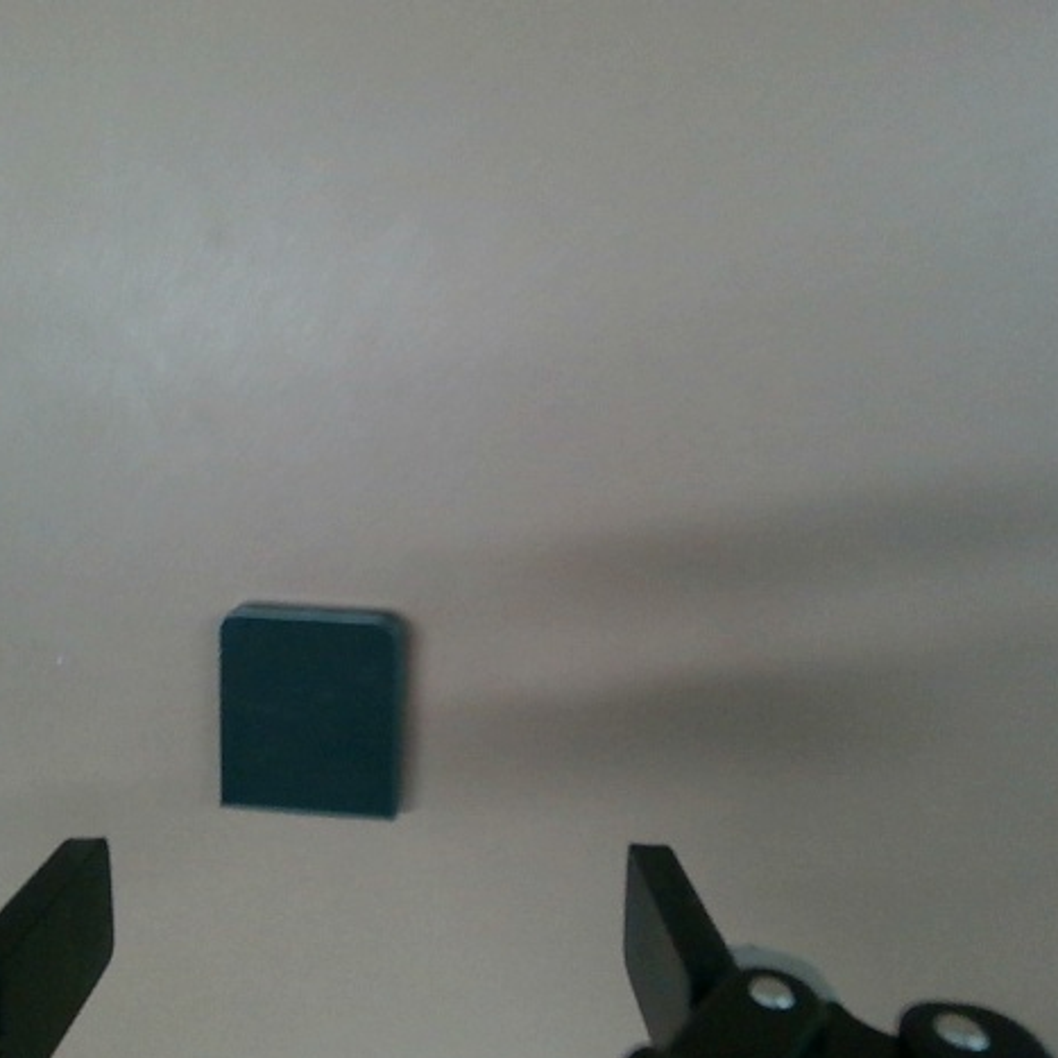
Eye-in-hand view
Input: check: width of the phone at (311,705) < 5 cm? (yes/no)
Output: no
